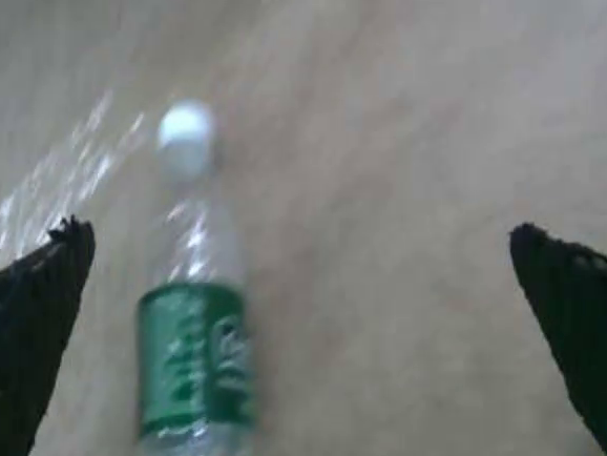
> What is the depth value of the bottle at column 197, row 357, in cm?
24.0
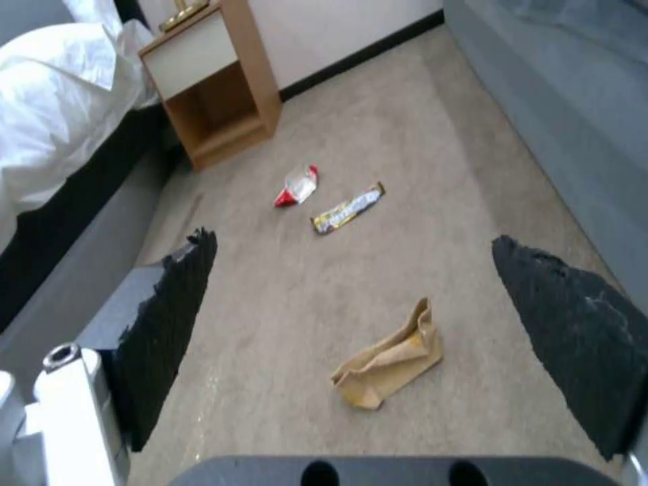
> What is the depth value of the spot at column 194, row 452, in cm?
60.9
